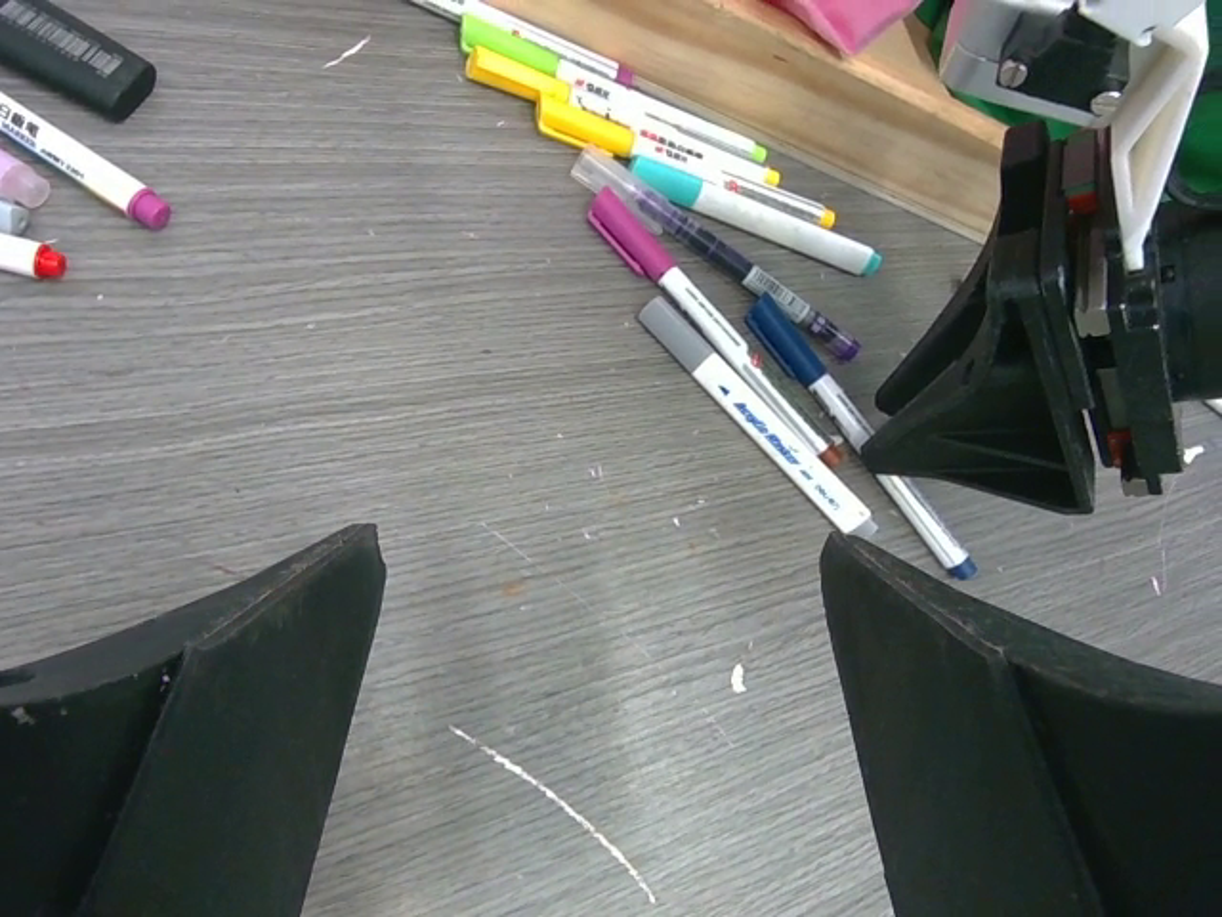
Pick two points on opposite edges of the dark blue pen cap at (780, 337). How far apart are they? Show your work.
Physical size ≈ 3.9 cm
Endpoints: (754, 304), (814, 380)
Size in the image = √((814 − 754)² + (380 − 304)²) = 97 px
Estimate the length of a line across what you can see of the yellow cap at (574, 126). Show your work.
Physical size ≈ 4.1 cm
Endpoints: (538, 112), (631, 149)
Size in the image = √((631 − 538)² + (149 − 112)²) = 100 px
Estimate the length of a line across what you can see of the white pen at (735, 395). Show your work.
Physical size ≈ 12.2 cm
Endpoints: (648, 304), (868, 535)
Size in the image = √((868 − 648)² + (535 − 304)²) = 319 px
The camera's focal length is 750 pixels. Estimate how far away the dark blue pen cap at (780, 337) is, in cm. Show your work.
Depth = focal length × physical size ÷ size in the image = 750 × 3.9 ÷ 97 = 30.2 cm
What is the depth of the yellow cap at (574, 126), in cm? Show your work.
Depth = focal length × physical size ÷ size in the image = 750 × 4.1 ÷ 100 = 30.7 cm
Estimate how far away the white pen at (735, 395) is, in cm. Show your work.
Depth = focal length × physical size ÷ size in the image = 750 × 12.2 ÷ 319 = 28.7 cm
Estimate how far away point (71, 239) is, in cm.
22.1
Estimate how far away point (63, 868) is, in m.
0.066
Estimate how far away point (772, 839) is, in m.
0.238
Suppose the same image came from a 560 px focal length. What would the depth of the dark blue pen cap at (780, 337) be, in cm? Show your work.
Depth = focal length × physical size ÷ size in the image = 560 × 3.9 ÷ 97 = 22.5 cm
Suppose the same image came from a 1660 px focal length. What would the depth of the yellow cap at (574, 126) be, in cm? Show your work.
Depth = focal length × physical size ÷ size in the image = 1660 × 4.1 ÷ 100 = 68.1 cm
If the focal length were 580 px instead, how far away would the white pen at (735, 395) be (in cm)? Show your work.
Depth = focal length × physical size ÷ size in the image = 580 × 12.2 ÷ 319 = 22.2 cm
